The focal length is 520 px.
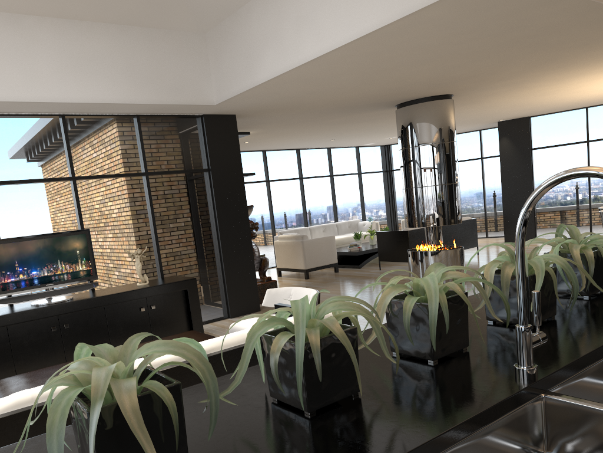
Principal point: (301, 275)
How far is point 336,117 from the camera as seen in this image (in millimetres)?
8360

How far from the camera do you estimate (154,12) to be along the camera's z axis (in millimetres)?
5523

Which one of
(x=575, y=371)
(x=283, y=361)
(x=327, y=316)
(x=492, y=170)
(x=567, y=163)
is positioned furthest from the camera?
(x=492, y=170)

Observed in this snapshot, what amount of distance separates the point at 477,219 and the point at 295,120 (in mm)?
7160

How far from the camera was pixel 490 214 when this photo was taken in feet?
43.7

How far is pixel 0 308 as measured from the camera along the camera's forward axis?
5418 mm

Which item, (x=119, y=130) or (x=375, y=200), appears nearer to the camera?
(x=119, y=130)

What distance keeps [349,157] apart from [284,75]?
8.68m

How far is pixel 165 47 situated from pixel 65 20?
1052mm

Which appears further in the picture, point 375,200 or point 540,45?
point 375,200

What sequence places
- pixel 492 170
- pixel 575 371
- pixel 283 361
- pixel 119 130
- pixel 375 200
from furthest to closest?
pixel 375 200 → pixel 492 170 → pixel 119 130 → pixel 575 371 → pixel 283 361

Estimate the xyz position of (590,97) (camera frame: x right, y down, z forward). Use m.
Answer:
(5.26, -3.24, 9.44)

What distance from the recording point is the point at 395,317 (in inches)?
51.4

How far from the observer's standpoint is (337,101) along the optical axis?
6.97 meters

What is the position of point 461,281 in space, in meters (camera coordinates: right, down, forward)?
(0.39, 0.01, 1.26)

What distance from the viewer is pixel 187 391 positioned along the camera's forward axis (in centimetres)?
124

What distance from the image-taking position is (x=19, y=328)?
16.7 ft

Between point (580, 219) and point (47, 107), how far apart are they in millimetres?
10478

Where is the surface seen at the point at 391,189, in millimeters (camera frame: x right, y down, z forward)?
(2503, -2414, 14487)

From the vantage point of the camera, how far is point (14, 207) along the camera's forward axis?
563 cm

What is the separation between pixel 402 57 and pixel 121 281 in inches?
160

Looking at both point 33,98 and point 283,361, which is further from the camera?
point 33,98

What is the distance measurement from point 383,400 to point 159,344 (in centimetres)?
47
